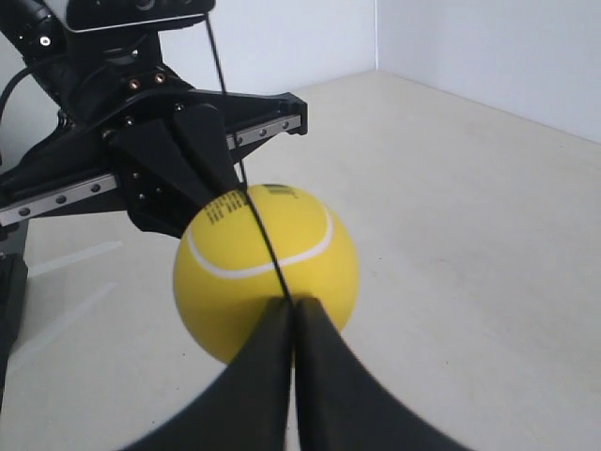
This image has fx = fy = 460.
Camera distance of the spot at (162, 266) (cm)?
About 47.8 cm.
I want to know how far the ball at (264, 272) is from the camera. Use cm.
About 11.2 cm.
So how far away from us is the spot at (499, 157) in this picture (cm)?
About 61.7 cm.
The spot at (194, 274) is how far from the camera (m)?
About 0.117 m.
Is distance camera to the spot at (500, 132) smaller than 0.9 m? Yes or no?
Yes.
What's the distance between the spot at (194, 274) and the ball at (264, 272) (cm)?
About 1.9 cm.
